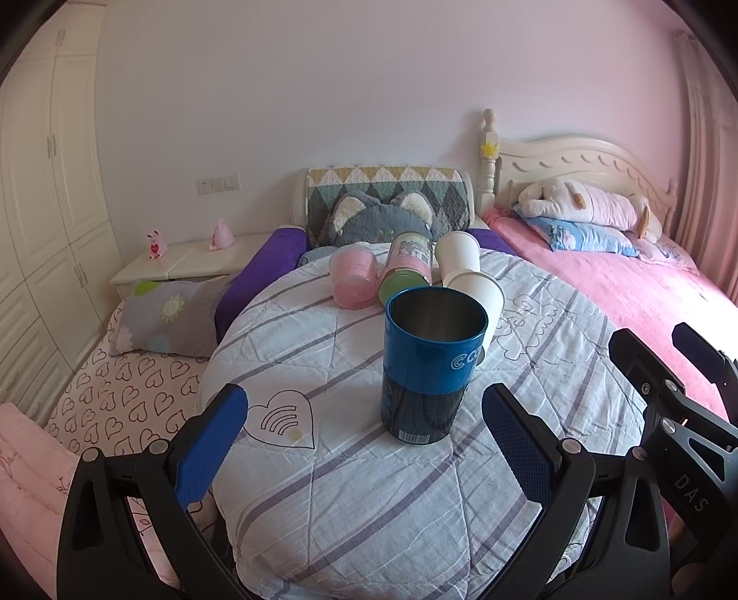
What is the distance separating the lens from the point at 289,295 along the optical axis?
0.396 meters

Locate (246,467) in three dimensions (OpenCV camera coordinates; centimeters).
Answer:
(-9.2, 12.9, 18.4)

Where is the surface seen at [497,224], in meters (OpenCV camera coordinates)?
(0.591, -0.349, 1.116)

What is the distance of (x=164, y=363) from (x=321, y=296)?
842 millimetres

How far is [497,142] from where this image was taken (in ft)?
3.339

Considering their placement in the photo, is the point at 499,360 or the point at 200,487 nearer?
the point at 200,487

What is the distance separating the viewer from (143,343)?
2.865 ft

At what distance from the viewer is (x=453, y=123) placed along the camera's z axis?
41.37 inches

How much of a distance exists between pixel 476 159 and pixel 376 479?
4.446 ft

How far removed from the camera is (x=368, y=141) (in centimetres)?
112.0

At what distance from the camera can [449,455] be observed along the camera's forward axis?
19.2 centimetres

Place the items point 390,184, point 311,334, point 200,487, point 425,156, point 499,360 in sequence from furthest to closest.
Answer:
point 425,156
point 390,184
point 311,334
point 499,360
point 200,487

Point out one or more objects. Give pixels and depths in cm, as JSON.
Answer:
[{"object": "grey cat cushion", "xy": [383, 222], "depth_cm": 96.7}, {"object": "nightstand", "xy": [185, 263], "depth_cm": 113.3}, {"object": "striped quilt", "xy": [369, 499], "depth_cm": 16.5}, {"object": "patterned headboard cover", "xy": [388, 189], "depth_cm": 105.8}, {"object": "pink cup", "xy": [353, 276], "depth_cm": 34.3}]

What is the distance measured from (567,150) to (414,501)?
5.272ft

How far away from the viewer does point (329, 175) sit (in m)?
1.092

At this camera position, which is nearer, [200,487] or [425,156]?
[200,487]

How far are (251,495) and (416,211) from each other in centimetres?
99.7

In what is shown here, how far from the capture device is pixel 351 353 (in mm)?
297
